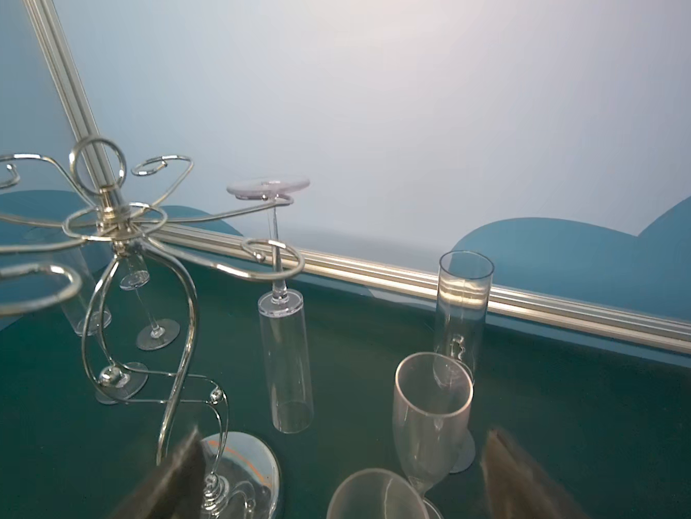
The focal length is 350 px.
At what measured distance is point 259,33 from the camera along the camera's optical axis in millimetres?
521

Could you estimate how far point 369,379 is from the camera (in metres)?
0.520

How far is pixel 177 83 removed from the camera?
0.619 metres

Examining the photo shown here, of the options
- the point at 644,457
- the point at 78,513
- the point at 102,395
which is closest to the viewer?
the point at 78,513

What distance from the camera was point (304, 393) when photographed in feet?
1.218

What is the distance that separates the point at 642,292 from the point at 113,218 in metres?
0.640

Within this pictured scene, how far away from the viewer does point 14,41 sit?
0.622 m

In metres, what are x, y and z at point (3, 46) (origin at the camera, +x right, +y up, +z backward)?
(-0.627, 0.364, -0.610)

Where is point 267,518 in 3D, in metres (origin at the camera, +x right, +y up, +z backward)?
(-0.079, -0.243, -0.357)

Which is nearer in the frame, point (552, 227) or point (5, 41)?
point (552, 227)

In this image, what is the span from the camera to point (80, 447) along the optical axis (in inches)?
17.40

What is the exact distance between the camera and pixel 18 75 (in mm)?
637

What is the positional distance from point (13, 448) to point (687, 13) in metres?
0.907

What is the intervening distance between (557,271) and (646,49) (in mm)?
276

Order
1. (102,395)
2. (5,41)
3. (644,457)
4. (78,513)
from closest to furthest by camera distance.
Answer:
1. (78,513)
2. (644,457)
3. (102,395)
4. (5,41)

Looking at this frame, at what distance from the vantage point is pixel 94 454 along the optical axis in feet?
1.421

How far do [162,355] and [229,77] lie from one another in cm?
44.4

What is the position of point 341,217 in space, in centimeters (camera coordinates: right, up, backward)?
(-0.8, 7.3, -62.7)

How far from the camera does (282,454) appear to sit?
431 mm

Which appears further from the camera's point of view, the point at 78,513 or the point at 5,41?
the point at 5,41

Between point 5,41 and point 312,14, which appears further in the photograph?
point 5,41

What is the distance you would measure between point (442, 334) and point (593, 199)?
30.0cm

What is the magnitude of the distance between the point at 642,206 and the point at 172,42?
2.450 feet
